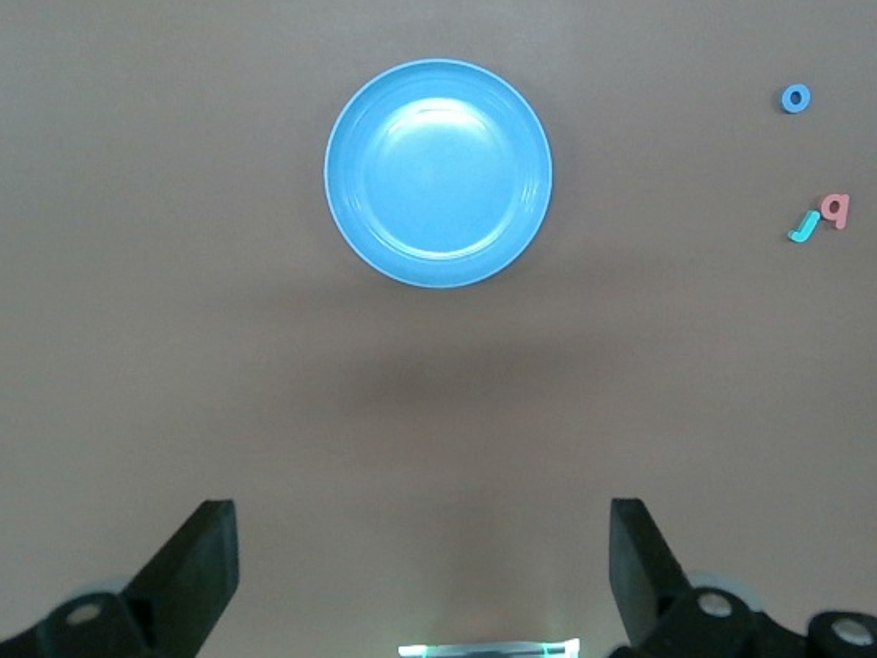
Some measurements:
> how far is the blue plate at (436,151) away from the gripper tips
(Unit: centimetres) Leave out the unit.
43.3
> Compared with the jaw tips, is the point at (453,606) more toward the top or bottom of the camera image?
bottom
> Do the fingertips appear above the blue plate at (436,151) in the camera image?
no
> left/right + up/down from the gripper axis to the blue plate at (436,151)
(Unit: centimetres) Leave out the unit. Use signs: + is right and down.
(-1.6, -13.5)
